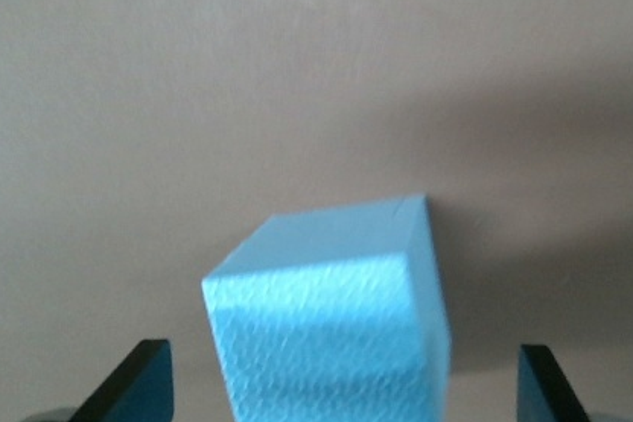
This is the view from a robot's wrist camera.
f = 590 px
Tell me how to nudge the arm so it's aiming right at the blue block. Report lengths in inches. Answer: 0.2 left, 0.8 up
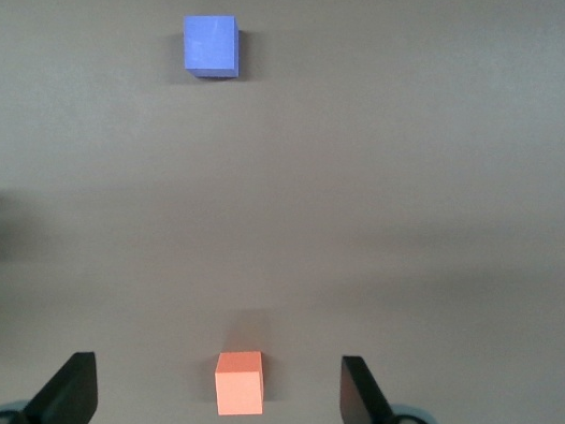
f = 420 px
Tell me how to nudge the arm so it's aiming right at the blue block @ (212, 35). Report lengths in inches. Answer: 1.2 left, 8.9 up
